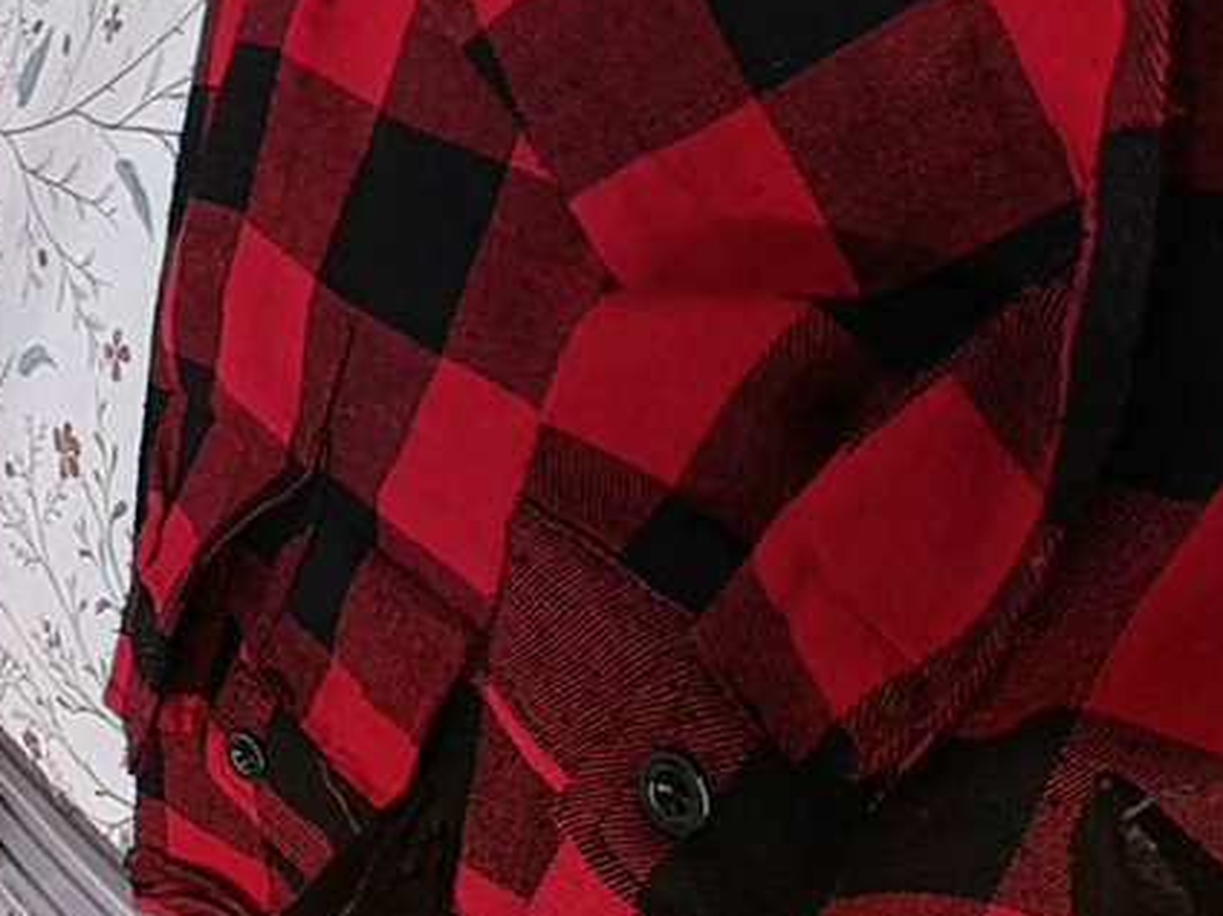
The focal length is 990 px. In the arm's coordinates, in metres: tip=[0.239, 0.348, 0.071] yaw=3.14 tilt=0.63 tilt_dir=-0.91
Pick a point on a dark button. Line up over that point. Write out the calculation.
Dark button: pixel (675, 796)
Spot straight below the gripper: (827, 767)
Gap right in the picture: about -0.021 m
Gap up in the picture: about -0.007 m
Picture right, in the arm's axes = (cos(yaw), sin(yaw)) = (cos(3.14), sin(3.14)) = (-1.000, 0.002)
Picture up, in the arm's axes = (-sin(yaw), cos(yaw)) = (-0.002, -1.000)
Move = gap right * picture right + gap up * picture up = -0.021 * (-1.000, 0.002) + (-0.007) * (-0.002, -1.000) = (0.021, 0.007) m
Target = tip + move = (0.239, 0.348) + (0.021, 0.007) = (0.260, 0.355) m
Length of the move = sqrt(0.021^2 + 0.007^2) = 0.022 m
Lined up to begin with (within 0.02 m)? 0.022 >= 0.02, so no
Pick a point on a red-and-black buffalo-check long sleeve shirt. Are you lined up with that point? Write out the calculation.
Red-and-black buffalo-check long sleeve shirt: pixel (805, 212)
Spot straight below the gripper: (827, 767)
Gap right in the picture: about -0.014 m
Gap up in the picture: about 0.072 m
Picture right, in the arm's axes = (cos(yaw), sin(yaw)) = (cos(3.14), sin(3.14)) = (-1.000, 0.002)
Picture up, in the arm's axes = (-sin(yaw), cos(yaw)) = (-0.002, -1.000)
Move = gap right * picture right + gap up * picture up = -0.014 * (-1.000, 0.002) + 0.072 * (-0.002, -1.000) = (0.014, -0.072) m
Target = tip + move = (0.239, 0.348) + (0.014, -0.072) = (0.253, 0.276) m
Length of the move = sqrt(0.014^2 + (-0.072)^2) = 0.073 m
Lined up (within 0.02 m)? 0.073 >= 0.02, so no
